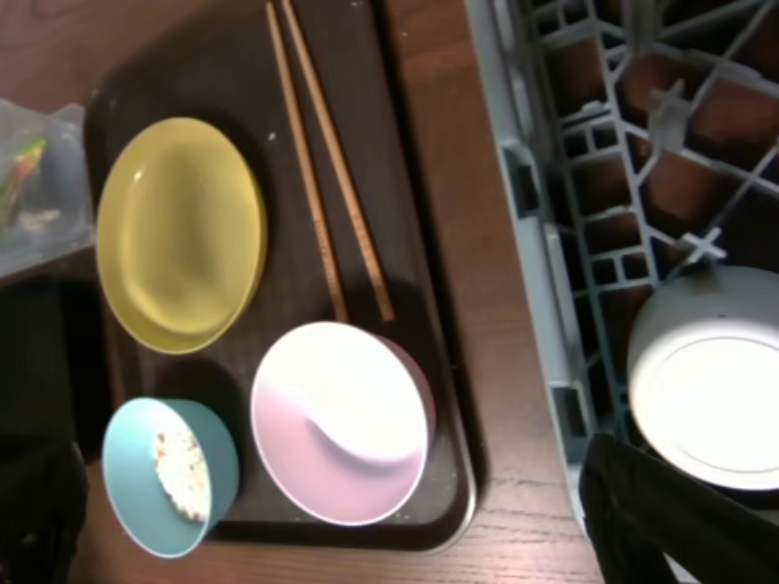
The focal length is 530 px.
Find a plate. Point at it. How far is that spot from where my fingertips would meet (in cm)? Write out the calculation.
Where the fingertips would meet: pixel (321, 483), depth ≈ 9.5 cm
Plate: pixel (182, 216), depth ≈ 43.3 cm
Ahead = object depth − fingertip depth = 43.3 − 9.5 = 33.8 cm
Right of the fingertips ≈ -11.5 cm
Down from the fingertips ≈ -9.5 cm
Straight-line distance = √(ahead² + right² + down²) = √(33.8² + (-11.5)² + (-9.5)²) = 36.9 cm
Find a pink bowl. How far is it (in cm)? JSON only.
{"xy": [344, 412], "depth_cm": 35.2}
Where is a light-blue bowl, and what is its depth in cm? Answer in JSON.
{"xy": [159, 529], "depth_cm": 41.9}
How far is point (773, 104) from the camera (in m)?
0.23
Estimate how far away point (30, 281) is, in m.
0.52
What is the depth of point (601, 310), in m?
0.26
